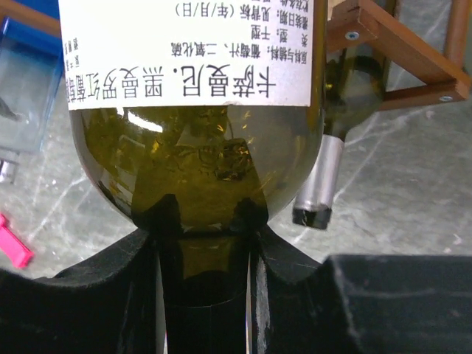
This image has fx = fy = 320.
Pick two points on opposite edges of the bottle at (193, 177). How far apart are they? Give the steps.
True size ≈ 5.8 cm
Endpoints: (89, 177), (305, 177)
Size in pixels = 305 - 89 = 216 px
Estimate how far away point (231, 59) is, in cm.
6.4
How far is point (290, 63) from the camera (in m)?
0.069
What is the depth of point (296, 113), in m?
0.075
